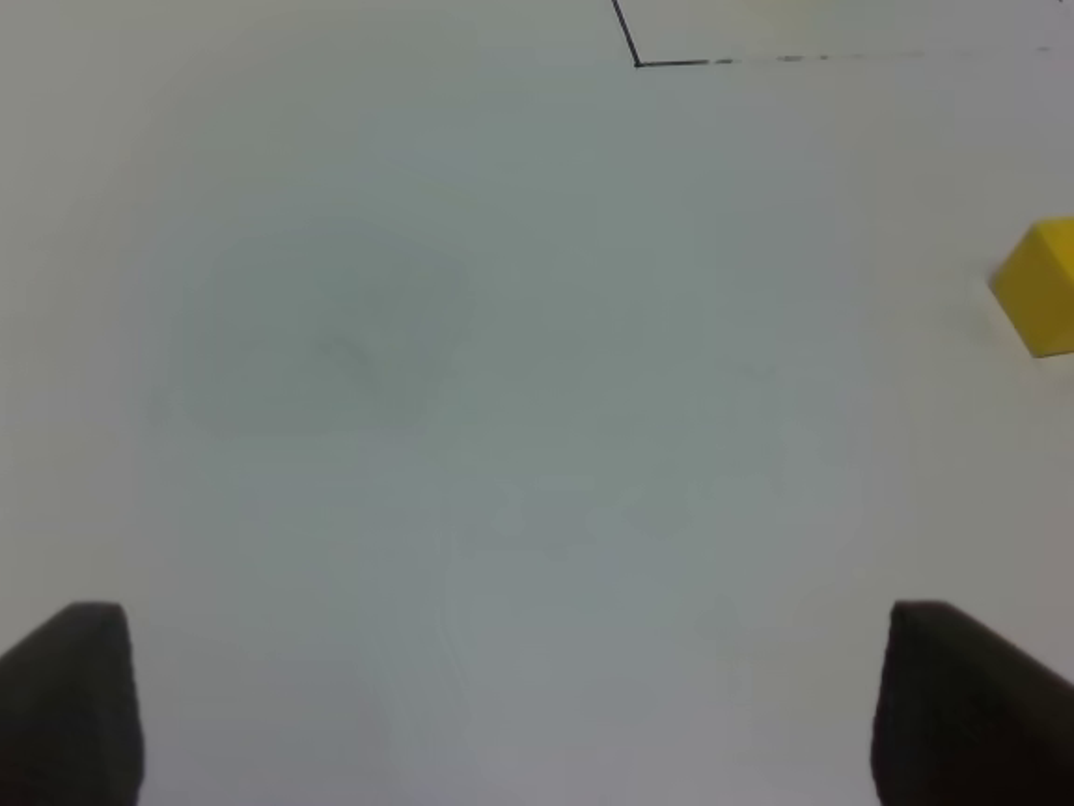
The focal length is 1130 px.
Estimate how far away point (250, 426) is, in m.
0.387
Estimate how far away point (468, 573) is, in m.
0.367
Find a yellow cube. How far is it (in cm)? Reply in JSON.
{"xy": [1045, 286], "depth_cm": 42.9}
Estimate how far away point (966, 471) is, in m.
0.411
